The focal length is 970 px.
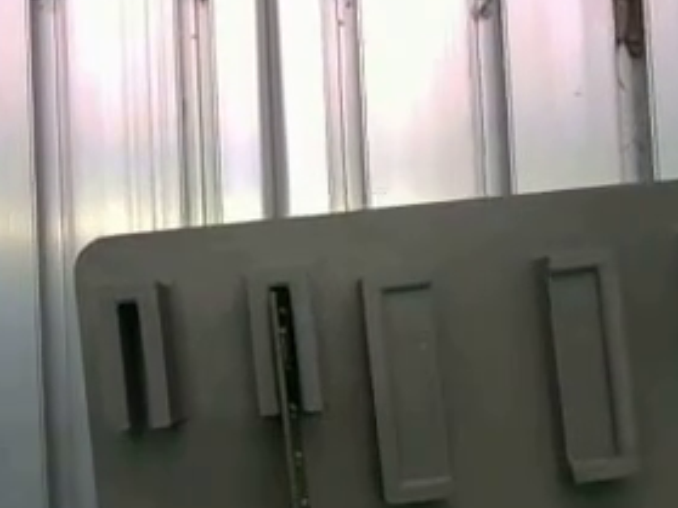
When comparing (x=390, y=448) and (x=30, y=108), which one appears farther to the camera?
(x=30, y=108)

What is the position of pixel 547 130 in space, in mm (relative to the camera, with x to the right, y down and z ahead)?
(57, -33, 268)

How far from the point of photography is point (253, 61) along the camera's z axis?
26.5 cm

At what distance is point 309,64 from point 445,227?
5.8cm

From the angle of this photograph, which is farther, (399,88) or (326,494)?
(399,88)

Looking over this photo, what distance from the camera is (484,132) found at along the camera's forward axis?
0.878 ft

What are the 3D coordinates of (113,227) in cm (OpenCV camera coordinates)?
(-6.0, -0.7, 25.7)

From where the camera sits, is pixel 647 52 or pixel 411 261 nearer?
pixel 411 261

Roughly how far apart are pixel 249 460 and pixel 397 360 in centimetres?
4.6

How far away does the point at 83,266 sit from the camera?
0.248 meters

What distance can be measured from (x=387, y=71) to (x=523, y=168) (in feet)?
0.149

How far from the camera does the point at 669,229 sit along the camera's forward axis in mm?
258

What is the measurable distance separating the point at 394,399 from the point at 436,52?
0.097m

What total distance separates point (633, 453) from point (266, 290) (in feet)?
0.329

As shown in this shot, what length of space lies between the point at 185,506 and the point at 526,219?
115 millimetres

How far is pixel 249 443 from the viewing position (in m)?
0.244

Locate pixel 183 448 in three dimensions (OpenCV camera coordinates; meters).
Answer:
(-0.040, 0.050, 0.243)

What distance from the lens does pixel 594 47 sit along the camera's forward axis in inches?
10.67

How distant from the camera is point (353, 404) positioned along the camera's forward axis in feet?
0.806

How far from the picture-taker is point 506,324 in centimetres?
25.1

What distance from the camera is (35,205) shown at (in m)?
0.256
